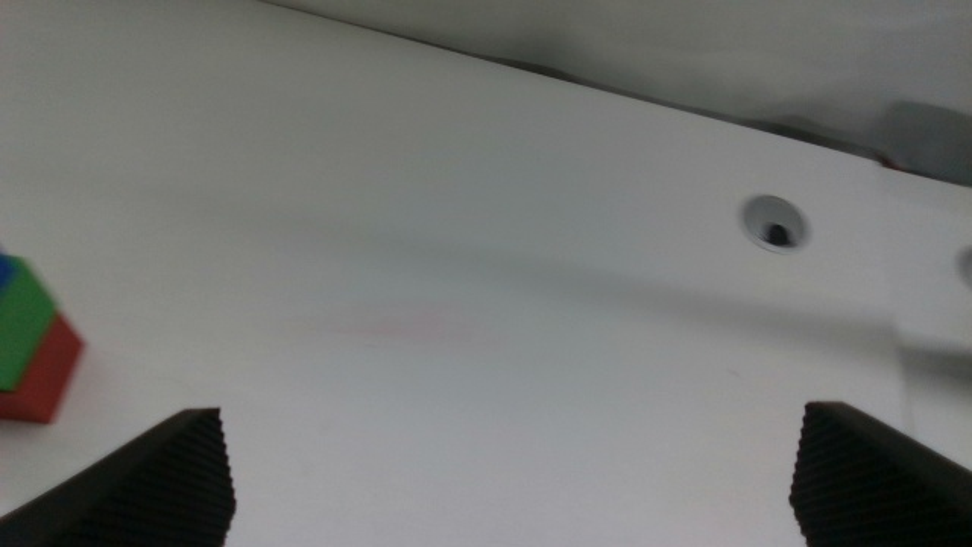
Relative to the gripper, the blue cube at pixel column 8, row 269 is on the left.
The camera is separated from the blue cube at pixel column 8, row 269 by thirty-two centimetres.
